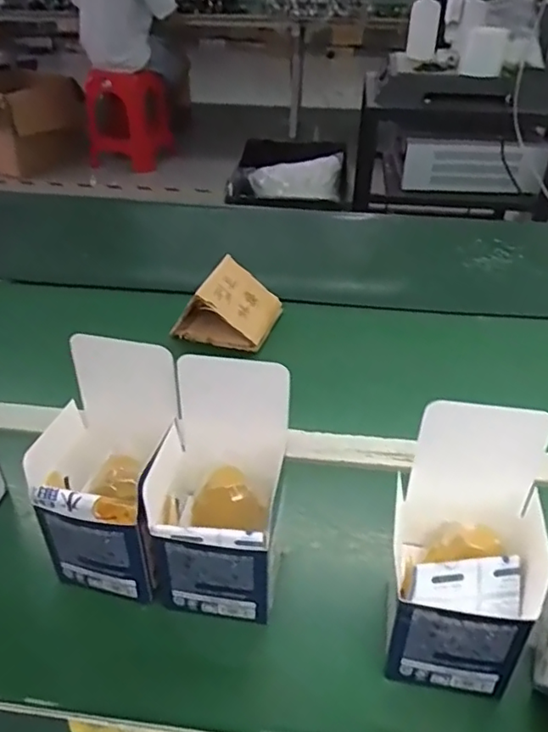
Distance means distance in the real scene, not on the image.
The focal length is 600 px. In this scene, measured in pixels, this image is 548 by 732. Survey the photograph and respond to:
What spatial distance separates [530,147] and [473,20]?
1.527 feet

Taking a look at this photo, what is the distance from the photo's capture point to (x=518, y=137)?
1.961 m

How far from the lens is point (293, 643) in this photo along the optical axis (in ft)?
1.721

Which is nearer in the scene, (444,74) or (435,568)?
(435,568)

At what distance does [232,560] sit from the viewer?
405 mm

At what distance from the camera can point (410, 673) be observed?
1.337 feet

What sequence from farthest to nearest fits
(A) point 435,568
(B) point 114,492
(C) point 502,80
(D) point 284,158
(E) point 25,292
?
(D) point 284,158, (C) point 502,80, (E) point 25,292, (B) point 114,492, (A) point 435,568

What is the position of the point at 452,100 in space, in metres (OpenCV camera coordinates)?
(0.624, -0.928, 2.099)

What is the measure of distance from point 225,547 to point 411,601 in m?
0.123

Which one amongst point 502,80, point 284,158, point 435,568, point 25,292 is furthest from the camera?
point 284,158

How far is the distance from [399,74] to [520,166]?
1.687 ft

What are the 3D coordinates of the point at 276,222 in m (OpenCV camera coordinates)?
(0.005, -0.223, 0.931)

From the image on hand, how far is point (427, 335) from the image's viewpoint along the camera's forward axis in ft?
2.775

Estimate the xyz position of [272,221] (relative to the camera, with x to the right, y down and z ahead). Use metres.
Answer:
(-0.002, -0.223, 0.925)

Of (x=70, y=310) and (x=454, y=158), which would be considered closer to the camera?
(x=70, y=310)

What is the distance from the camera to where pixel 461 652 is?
1.265ft

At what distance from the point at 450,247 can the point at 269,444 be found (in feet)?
2.050

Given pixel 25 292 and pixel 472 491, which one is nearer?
pixel 472 491

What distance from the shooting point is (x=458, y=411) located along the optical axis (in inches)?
14.92

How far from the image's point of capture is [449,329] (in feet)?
2.773

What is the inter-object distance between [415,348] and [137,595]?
0.534 metres

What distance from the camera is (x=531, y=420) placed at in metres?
0.374

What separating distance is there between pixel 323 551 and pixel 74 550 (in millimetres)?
208
